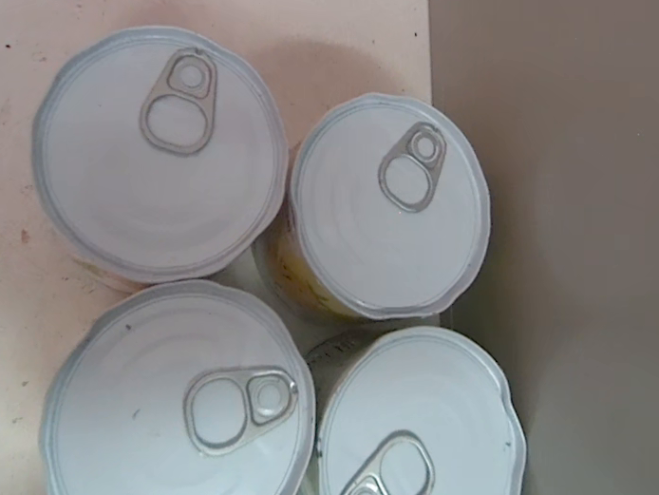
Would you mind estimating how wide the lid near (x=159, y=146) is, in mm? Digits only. 74
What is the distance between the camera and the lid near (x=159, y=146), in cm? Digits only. 19.3
